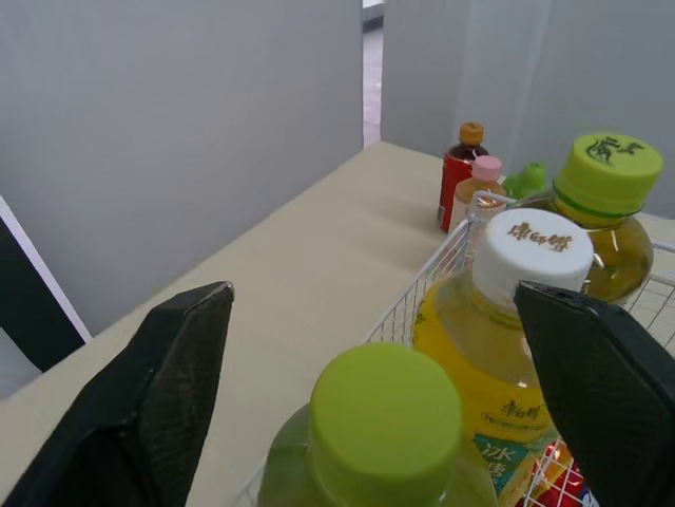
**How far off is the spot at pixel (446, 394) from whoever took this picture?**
7.6 centimetres.

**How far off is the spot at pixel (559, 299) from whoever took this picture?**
8.4 centimetres.

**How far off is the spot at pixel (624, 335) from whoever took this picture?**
6.8 centimetres.

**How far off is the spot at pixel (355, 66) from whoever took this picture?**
90.9 centimetres.

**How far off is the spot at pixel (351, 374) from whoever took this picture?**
7.9 centimetres.

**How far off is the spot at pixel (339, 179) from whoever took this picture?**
74.3 centimetres.

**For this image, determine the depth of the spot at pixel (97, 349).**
47.4 centimetres.

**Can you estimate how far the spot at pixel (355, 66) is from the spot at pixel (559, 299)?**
92.7 centimetres.

